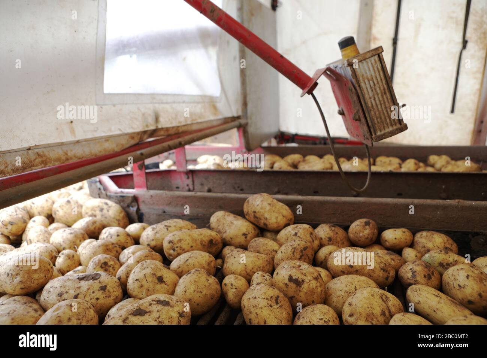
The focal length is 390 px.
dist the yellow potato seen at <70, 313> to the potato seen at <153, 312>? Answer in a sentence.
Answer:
The direct distance between the yellow potato seen at <70, 313> and the potato seen at <153, 312> works out to 0.100 meters.
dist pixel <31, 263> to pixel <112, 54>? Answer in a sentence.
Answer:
The direct distance between pixel <31, 263> and pixel <112, 54> works out to 0.372 meters.
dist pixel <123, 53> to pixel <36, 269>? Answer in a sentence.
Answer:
The direct distance between pixel <123, 53> and pixel <36, 269> works out to 0.401 meters.
